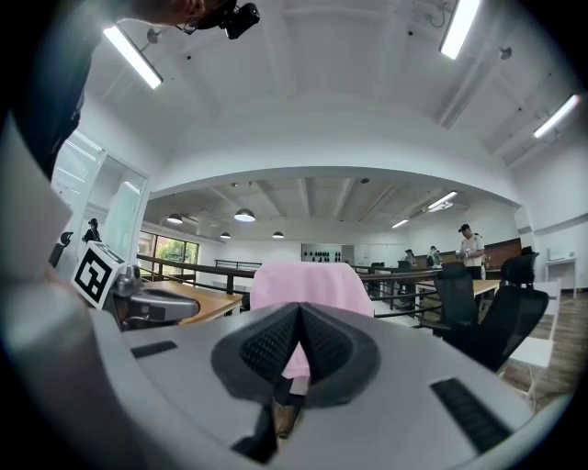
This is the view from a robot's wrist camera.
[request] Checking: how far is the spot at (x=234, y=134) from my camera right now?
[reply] about 1.84 m
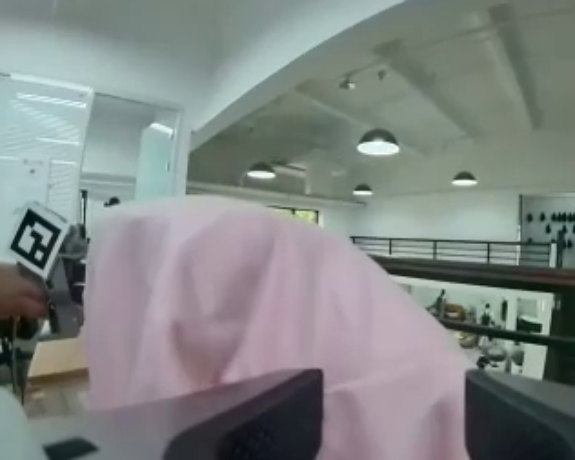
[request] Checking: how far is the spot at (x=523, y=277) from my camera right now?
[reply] about 0.65 m
